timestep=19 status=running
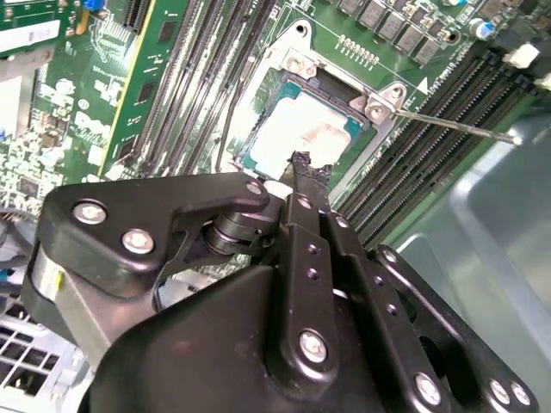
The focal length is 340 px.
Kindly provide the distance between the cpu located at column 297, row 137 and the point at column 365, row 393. 13.2 centimeters.
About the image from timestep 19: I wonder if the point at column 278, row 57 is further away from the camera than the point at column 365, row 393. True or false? True.
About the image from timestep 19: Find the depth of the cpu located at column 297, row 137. 17.7 centimeters.
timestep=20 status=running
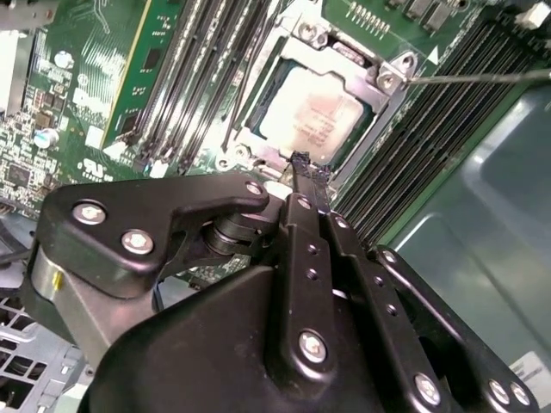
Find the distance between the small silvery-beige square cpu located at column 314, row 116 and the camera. 17.4 centimeters.
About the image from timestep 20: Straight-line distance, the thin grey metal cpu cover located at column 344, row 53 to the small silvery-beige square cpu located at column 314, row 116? 3.2 centimeters.
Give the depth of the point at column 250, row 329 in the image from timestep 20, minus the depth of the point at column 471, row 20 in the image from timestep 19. -8.1 centimeters.
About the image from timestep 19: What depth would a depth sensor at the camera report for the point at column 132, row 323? 6.5 centimeters.
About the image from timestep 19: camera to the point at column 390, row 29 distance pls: 14.8 centimeters.
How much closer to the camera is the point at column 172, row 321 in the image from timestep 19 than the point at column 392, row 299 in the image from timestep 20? 2.8 centimeters.
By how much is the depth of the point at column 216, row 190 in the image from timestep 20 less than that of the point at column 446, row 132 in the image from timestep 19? 7.6 centimeters.
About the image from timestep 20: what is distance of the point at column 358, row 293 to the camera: 9.0 centimeters.
